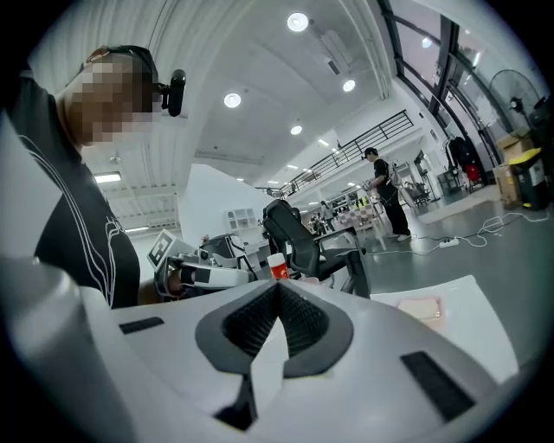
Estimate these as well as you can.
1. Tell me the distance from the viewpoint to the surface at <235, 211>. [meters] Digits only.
3.80
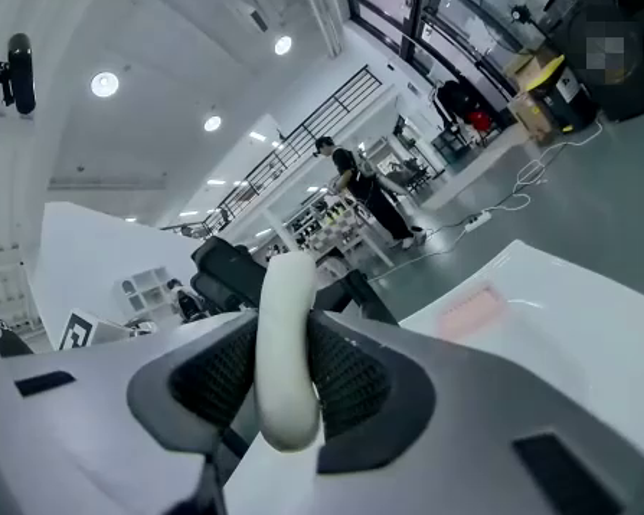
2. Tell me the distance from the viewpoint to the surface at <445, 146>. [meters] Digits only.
4.28
